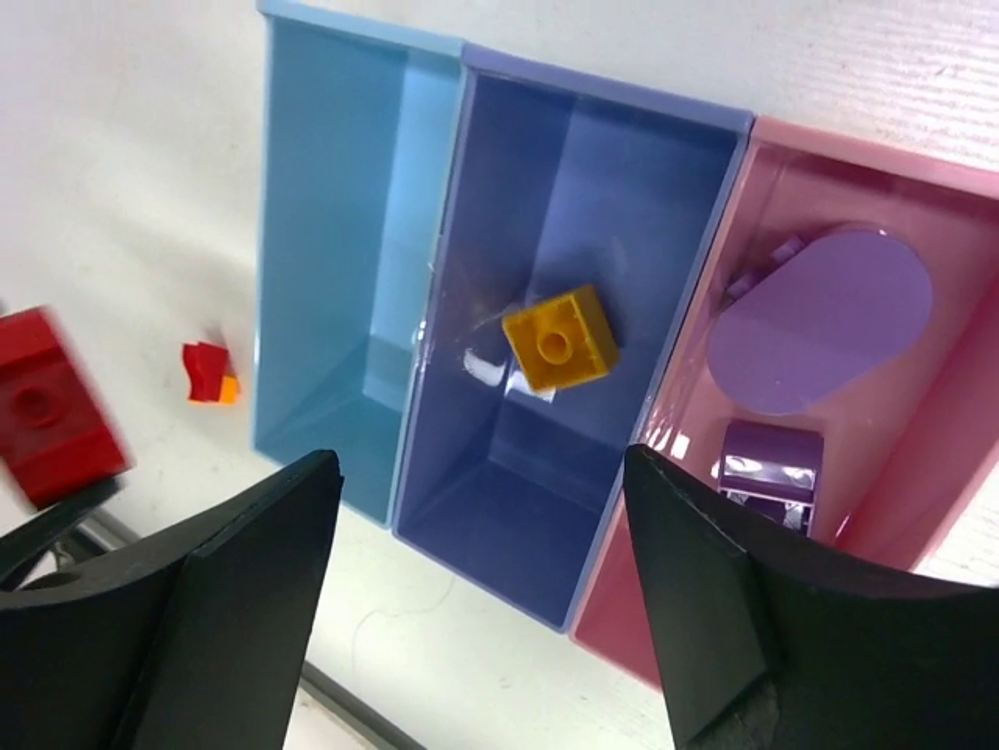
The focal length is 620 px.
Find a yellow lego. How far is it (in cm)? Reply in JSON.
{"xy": [564, 344], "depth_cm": 22.6}
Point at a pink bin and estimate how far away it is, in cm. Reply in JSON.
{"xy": [910, 433], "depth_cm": 19.0}
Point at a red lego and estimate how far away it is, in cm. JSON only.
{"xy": [60, 446], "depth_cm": 19.4}
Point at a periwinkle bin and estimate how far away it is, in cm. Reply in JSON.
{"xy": [590, 180], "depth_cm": 22.4}
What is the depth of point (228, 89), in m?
0.295
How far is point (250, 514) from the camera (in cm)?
10.0
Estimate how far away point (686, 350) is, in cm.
16.4
